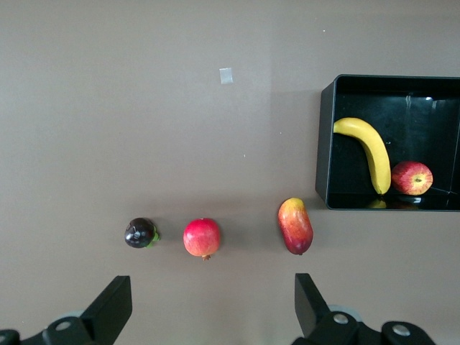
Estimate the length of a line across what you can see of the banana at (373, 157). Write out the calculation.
Actual span ≈ 16.2 cm
Edge pixels: (345, 118), (390, 181)
Apparent span = √((390 − 345)² + (181 − 118)²) = 77 px
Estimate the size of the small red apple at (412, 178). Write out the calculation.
Actual span ≈ 6.7 cm
Edge pixels: (412, 161), (412, 195)
Apparent span = 195 − 161 = 34 px
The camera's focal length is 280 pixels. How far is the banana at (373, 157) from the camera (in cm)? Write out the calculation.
Distance = focal length × actual span ÷ apparent span = 280 × 16.2 ÷ 77 = 58.9 cm
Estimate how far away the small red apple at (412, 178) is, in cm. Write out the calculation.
Distance = focal length × actual span ÷ apparent span = 280 × 6.7 ÷ 34 = 55.2 cm
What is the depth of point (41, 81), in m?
0.563
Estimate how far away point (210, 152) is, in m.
0.589
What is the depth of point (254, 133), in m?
0.584
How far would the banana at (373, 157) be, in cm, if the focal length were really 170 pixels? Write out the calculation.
Distance = focal length × actual span ÷ apparent span = 170 × 16.2 ÷ 77 = 35.8 cm
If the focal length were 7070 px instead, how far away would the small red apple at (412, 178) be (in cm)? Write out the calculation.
Distance = focal length × actual span ÷ apparent span = 7070 × 6.7 ÷ 34 = 1393.2 cm
